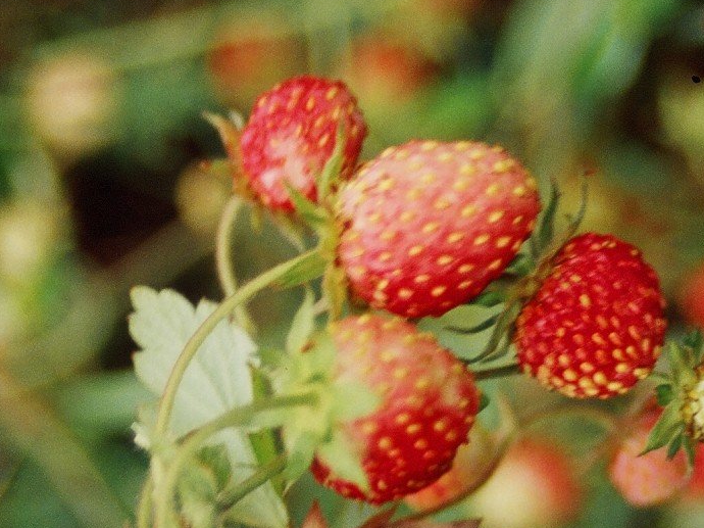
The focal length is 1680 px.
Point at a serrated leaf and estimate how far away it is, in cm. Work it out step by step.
Pixel: (198, 383)
Edge pixels: (146, 287), (271, 523)
Size in the image = √((271 − 146)² + (523 − 287)²) = 267 px
True size ≈ 1.8 cm
Depth = focal length × true size ÷ size in the image = 1680 × 1.8 ÷ 267 = 11.3 cm
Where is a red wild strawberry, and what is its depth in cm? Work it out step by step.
Pixel: (434, 224)
Edge pixels: (346, 272), (528, 172)
Size in the image = √((528 − 346)² + (272 − 172)²) = 208 px
True size ≈ 1.4 cm
Depth = focal length × true size ÷ size in the image = 1680 × 1.4 ÷ 208 = 11.3 cm
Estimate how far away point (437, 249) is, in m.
0.109
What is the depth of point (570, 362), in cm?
11.0
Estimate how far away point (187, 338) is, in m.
0.116
